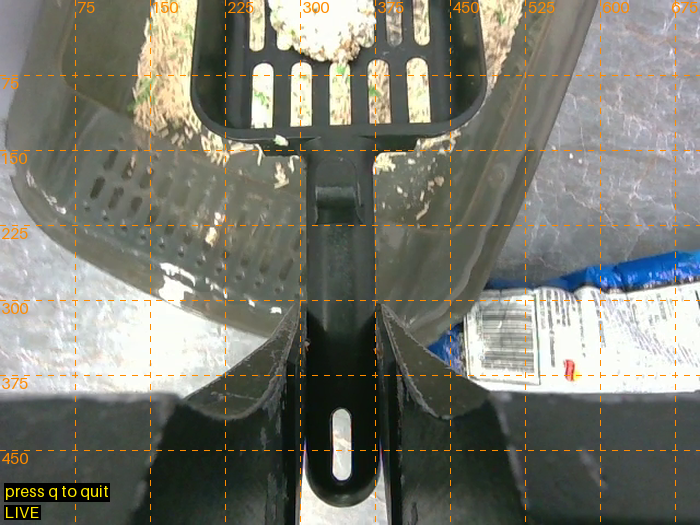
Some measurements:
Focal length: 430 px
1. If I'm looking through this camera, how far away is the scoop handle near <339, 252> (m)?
0.133
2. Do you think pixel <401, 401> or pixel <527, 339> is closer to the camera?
pixel <401, 401>
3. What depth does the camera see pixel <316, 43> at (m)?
0.161
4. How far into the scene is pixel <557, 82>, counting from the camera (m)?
0.210
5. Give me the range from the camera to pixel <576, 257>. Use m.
0.294
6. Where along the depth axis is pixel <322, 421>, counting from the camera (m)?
0.126
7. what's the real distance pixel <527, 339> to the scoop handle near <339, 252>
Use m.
0.149
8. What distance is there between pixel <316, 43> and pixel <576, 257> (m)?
0.230
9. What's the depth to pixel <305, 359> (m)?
0.121
